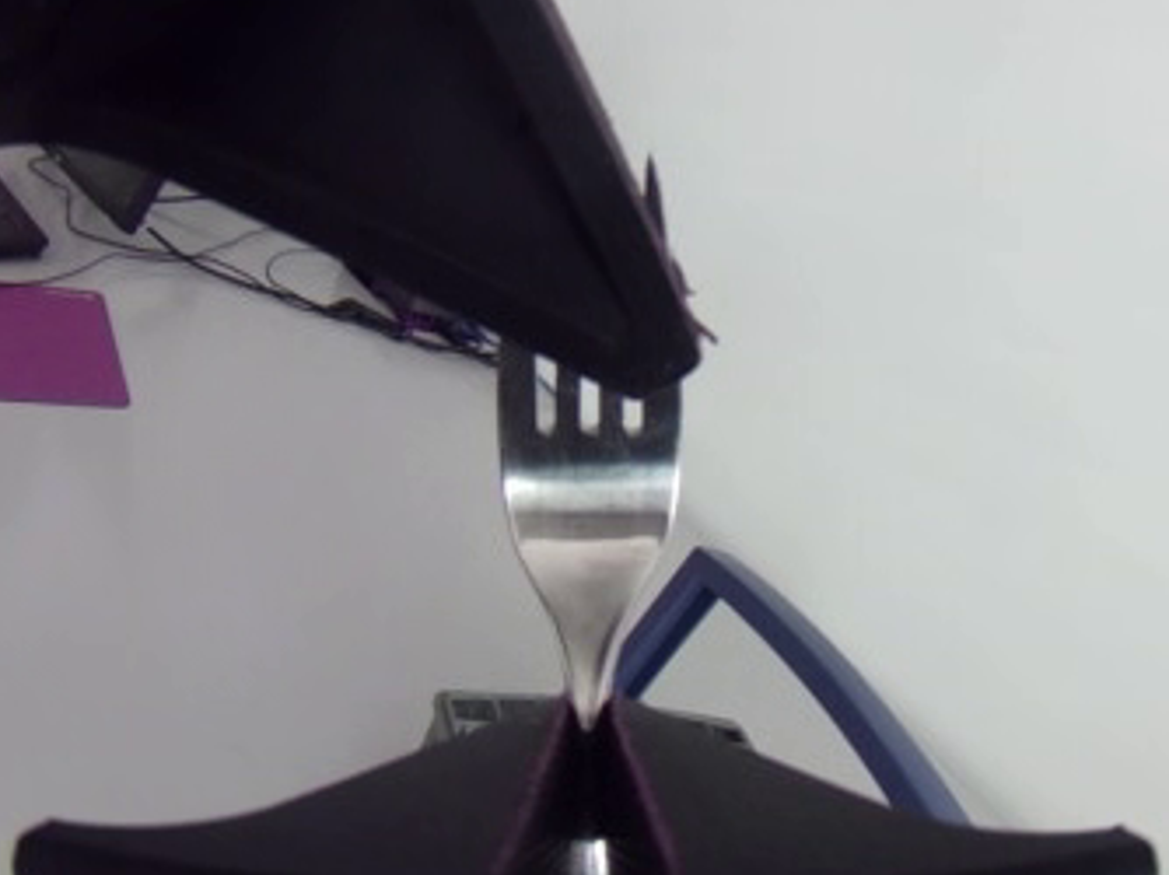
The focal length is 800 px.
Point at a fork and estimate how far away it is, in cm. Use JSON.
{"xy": [586, 439], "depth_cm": 11.2}
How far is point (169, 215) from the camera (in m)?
1.027
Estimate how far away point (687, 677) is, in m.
0.604
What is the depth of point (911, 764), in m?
0.191
